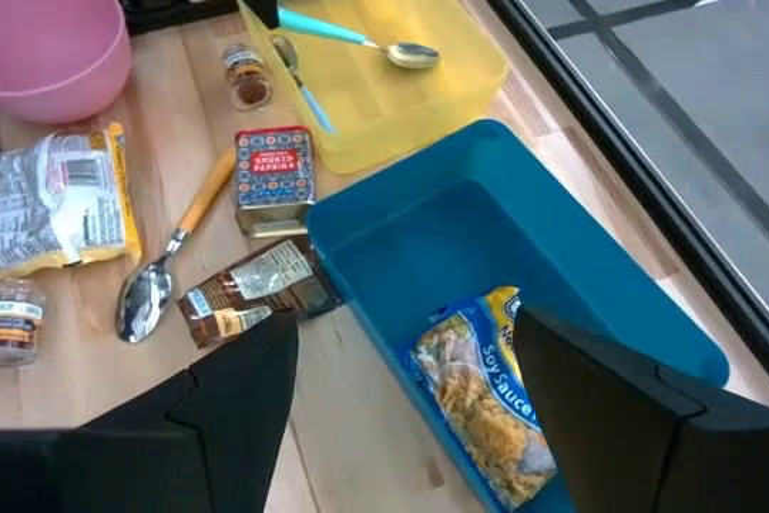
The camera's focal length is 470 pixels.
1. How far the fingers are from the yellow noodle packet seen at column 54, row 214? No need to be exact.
Approximately 35 centimetres.
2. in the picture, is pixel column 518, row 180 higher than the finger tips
Yes.
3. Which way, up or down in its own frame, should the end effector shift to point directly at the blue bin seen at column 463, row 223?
Down.
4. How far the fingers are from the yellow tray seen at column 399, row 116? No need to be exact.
Approximately 32 centimetres.
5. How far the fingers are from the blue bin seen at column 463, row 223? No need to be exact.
Approximately 31 centimetres.
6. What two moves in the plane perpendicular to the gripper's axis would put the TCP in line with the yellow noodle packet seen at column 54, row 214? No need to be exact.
Left 25 centimetres; down 4 centimetres.
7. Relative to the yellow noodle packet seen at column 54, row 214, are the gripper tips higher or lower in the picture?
Lower.
